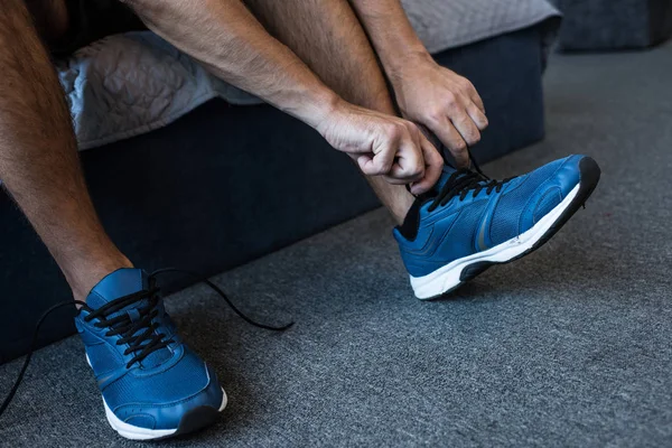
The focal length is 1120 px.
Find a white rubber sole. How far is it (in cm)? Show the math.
Location: (492, 255)
Opposite edges: (416, 296), (579, 186)
Size in pixels = √((579 − 416)² + (296 − 186)²) = 197 px
Physical size ≈ 25.7 cm
Depth = focal length × physical size / size in pixels = 1120 × 25.7 / 197 = 146.1 cm
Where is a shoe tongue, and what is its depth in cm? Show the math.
Location: (122, 289)
Opposite edges: (110, 273), (160, 363)
Size in pixels = √((160 − 110)² + (363 − 273)²) = 103 px
Physical size ≈ 12.4 cm
Depth = focal length × physical size / size in pixels = 1120 × 12.4 / 103 = 134.8 cm
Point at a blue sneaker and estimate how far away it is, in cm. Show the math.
Location: (488, 221)
Opposite edges: (403, 259), (598, 169)
Size in pixels = √((598 − 403)² + (259 − 169)²) = 215 px
Physical size ≈ 27.2 cm
Depth = focal length × physical size / size in pixels = 1120 × 27.2 / 215 = 141.7 cm
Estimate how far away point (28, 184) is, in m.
1.344
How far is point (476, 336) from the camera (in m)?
1.399
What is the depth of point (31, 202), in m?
1.353
